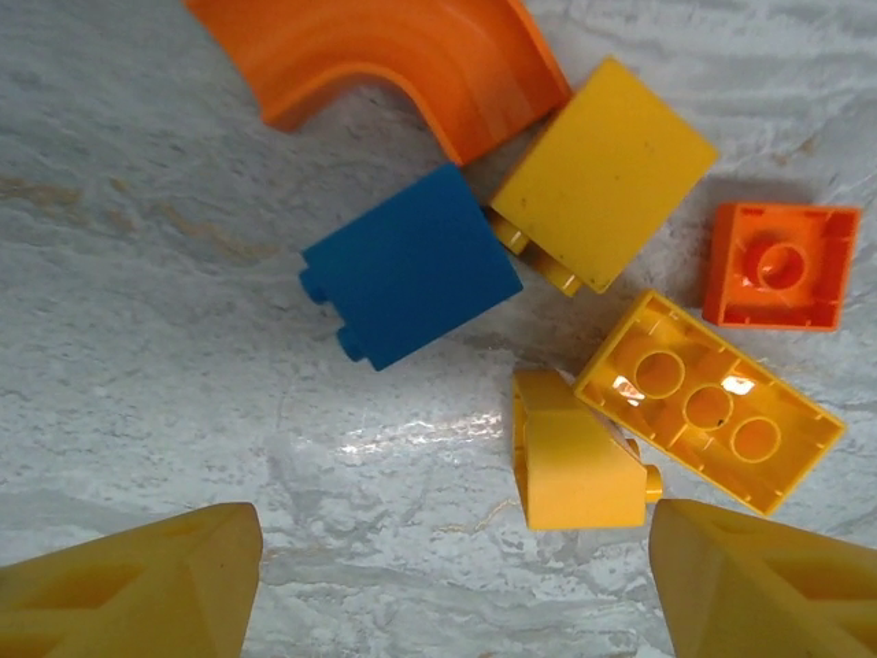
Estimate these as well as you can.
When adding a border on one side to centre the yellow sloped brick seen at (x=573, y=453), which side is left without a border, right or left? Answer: left
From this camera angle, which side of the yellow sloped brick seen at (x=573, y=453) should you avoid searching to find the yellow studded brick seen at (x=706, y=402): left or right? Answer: left
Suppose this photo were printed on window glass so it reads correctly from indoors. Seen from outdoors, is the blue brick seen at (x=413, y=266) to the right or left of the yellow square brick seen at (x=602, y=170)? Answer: right
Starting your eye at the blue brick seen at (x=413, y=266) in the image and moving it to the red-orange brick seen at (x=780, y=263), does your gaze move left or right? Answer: right
